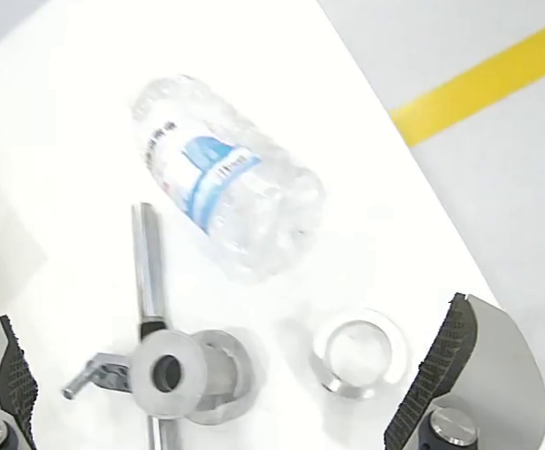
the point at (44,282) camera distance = 13.8 inches
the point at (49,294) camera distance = 13.6 inches
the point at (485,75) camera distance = 36.5 inches
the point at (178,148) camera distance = 10.4 inches
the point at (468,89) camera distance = 36.5 inches
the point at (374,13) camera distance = 42.3 inches
